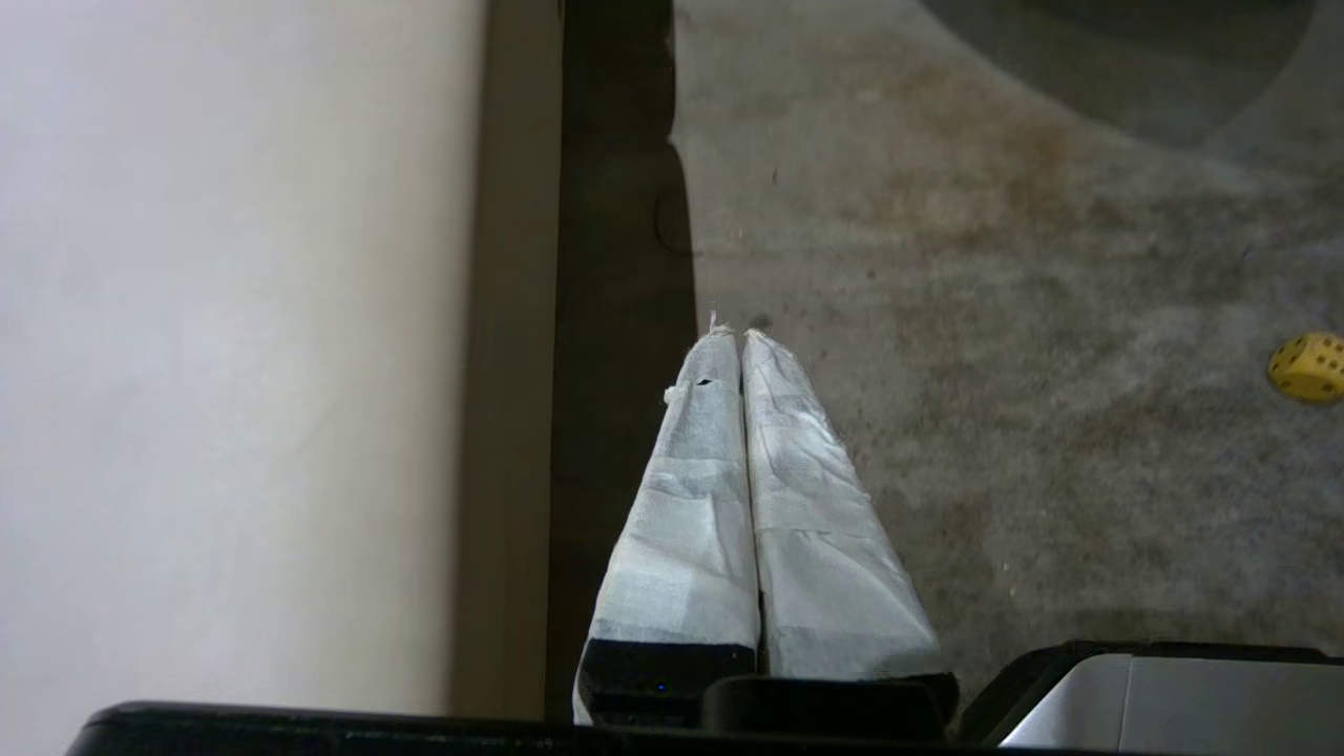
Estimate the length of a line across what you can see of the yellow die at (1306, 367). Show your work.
Physical size ≈ 6.8 cm
Edges: (1306, 334), (1306, 400)
Size in the image = 400 − 334 = 66 px
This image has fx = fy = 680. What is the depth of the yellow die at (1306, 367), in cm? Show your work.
Distance from the camera = focal length × physical size ÷ size in the image = 680 × 6.8 ÷ 66 = 70.1 cm
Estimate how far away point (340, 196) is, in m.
0.30
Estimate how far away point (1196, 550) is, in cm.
64.5
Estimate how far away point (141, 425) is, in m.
0.26
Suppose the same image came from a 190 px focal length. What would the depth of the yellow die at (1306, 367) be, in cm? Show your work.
Distance from the camera = focal length × physical size ÷ size in the image = 190 × 6.8 ÷ 66 = 19.6 cm
